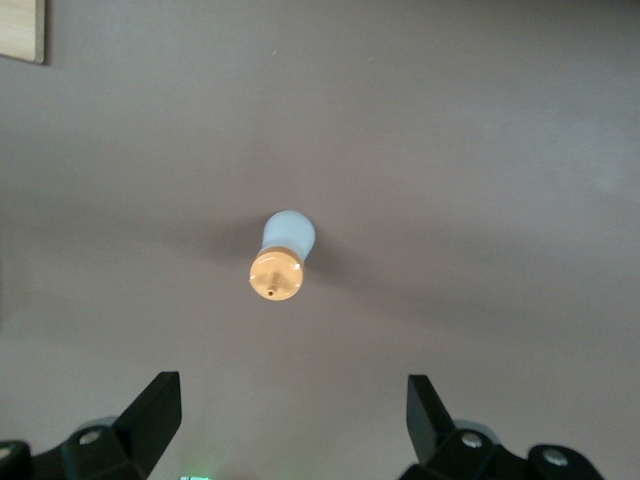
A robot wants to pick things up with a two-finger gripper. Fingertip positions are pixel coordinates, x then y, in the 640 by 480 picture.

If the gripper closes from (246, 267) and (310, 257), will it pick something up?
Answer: Yes

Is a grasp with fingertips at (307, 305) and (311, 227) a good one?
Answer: No

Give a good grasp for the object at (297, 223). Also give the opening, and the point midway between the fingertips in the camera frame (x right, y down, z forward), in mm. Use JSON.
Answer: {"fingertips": [[246, 253], [313, 274]], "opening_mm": 74, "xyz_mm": [-44, 24, 409]}

